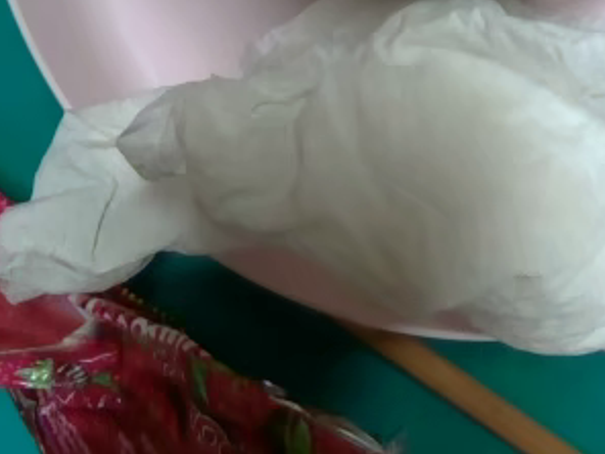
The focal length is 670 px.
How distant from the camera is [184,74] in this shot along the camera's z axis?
13.7 centimetres

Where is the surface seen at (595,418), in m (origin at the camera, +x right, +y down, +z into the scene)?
(0.066, 0.043, 0.143)

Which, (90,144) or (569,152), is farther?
(90,144)

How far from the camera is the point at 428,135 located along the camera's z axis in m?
0.091

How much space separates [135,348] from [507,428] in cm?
8.3

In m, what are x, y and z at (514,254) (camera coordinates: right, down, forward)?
(0.029, 0.004, 0.090)

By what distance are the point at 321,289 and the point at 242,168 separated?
3.5 centimetres

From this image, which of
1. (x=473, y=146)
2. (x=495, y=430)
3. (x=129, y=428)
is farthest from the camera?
(x=495, y=430)

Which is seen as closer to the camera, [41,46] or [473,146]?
[473,146]

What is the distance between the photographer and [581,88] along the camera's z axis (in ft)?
0.304

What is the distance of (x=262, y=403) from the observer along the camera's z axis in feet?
0.358

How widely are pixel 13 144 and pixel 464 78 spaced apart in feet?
0.336

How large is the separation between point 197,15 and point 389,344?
0.080 m

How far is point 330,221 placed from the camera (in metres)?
0.095

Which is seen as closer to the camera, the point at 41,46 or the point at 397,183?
the point at 397,183

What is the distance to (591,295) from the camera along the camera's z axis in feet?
0.302

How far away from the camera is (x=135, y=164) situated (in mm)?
107

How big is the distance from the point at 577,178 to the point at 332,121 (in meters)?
0.035

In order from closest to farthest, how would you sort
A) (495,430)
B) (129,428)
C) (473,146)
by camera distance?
(473,146) < (129,428) < (495,430)

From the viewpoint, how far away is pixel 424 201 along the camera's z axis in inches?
3.57

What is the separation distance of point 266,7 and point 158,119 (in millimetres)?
48

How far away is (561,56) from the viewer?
9.3 centimetres

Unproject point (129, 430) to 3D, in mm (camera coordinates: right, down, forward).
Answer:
(-29, 35, 112)
